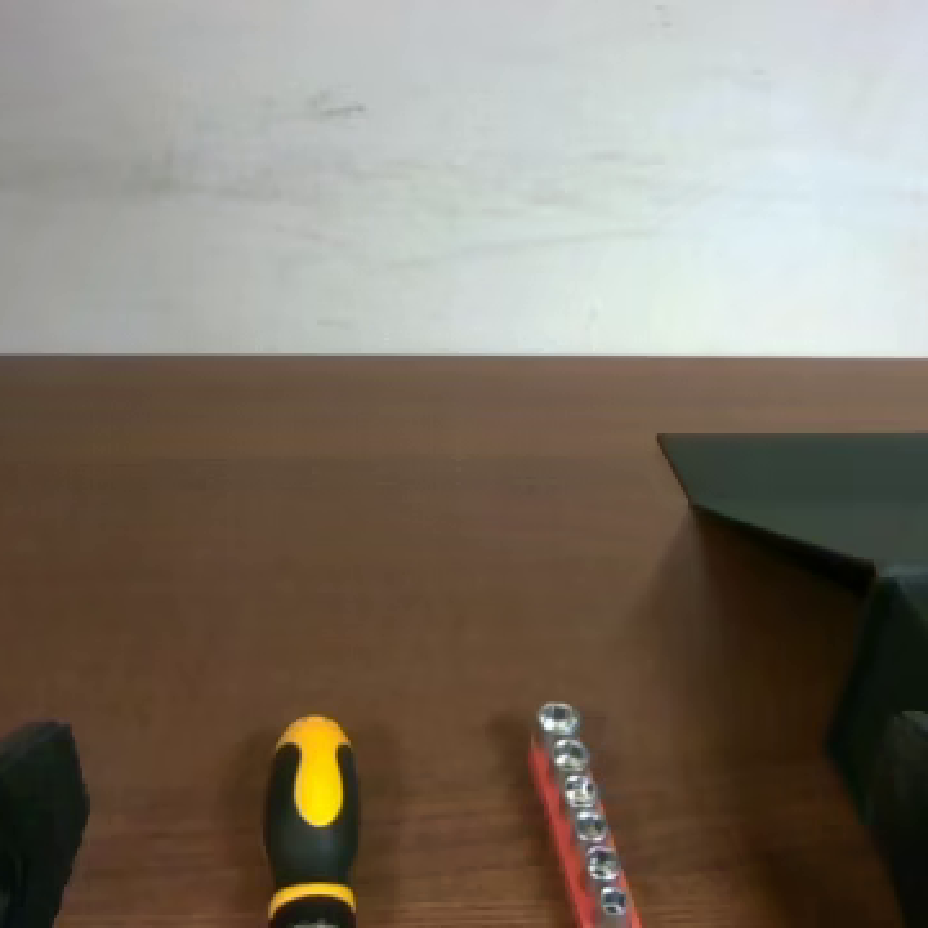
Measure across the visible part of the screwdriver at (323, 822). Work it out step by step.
True size: about 2.8 cm
Edges: (264, 822), (357, 822)
Size in the image = 357 - 264 = 93 px
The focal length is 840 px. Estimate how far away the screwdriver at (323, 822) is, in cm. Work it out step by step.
Distance = focal length * true size / size in the image = 840 * 2.8 / 93 = 25.3 cm
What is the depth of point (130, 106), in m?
0.52
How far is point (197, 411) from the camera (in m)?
0.53
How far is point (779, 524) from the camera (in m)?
0.40
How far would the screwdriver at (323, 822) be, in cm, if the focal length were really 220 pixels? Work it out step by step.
Distance = focal length * true size / size in the image = 220 * 2.8 / 93 = 6.6 cm
